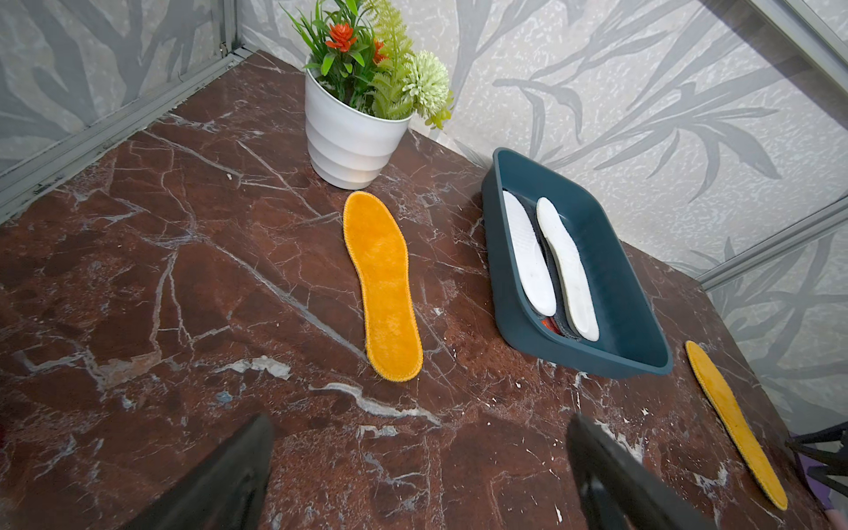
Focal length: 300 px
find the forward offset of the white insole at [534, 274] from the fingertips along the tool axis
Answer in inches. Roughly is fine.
11
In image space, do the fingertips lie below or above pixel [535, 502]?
above
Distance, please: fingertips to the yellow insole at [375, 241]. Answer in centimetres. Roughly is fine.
29
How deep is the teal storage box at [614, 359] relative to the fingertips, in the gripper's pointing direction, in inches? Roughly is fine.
7
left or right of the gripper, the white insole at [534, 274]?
right
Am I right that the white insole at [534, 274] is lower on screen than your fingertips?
no
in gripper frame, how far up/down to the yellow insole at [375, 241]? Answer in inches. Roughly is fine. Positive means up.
-2
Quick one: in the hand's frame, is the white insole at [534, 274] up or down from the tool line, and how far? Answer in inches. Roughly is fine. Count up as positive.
-4
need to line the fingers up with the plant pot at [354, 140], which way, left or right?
left
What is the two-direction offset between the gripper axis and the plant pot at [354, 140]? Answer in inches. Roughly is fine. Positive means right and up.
(-3, 2)
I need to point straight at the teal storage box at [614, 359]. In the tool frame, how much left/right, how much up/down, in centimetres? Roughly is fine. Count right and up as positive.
(21, -15)
